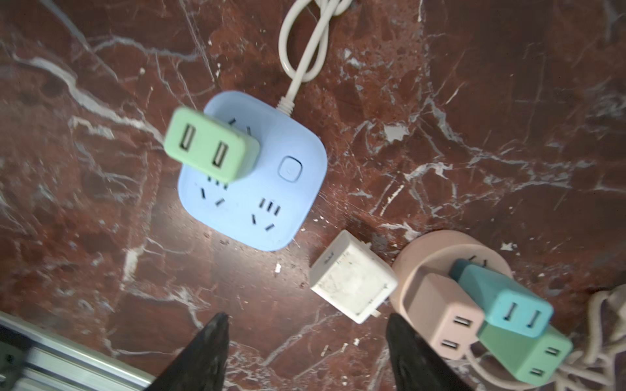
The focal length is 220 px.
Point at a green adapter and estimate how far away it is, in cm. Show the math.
Location: (205, 143)
Endpoints: (198, 170), (222, 122)
Size in the image = √((222 - 198)² + (170 - 122)²) = 54 px
Actual size ≈ 2.7 cm
Depth = focal length · actual size / size in the image = 220 · 2.7 / 54 = 11.0 cm
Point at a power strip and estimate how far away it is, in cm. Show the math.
Location: (257, 209)
Endpoints: (221, 232), (280, 111)
Size in the image = √((280 - 221)² + (232 - 111)²) = 135 px
Actual size ≈ 9.8 cm
Depth = focal length · actual size / size in the image = 220 · 9.8 / 135 = 16.0 cm
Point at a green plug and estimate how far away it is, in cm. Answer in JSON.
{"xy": [531, 357], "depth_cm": 15.3}
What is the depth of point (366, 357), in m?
0.24
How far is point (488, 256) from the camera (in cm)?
18.5
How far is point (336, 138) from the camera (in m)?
0.19
